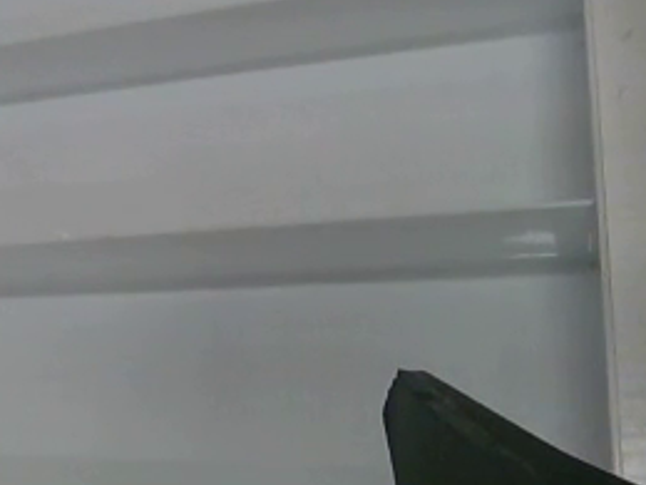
What is the depth value of pixel x=95, y=406? Answer: 300 mm
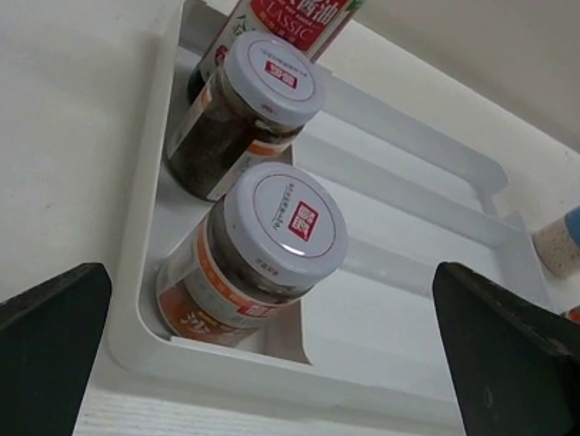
What is the depth value of pixel x=119, y=60? Answer: 387 mm
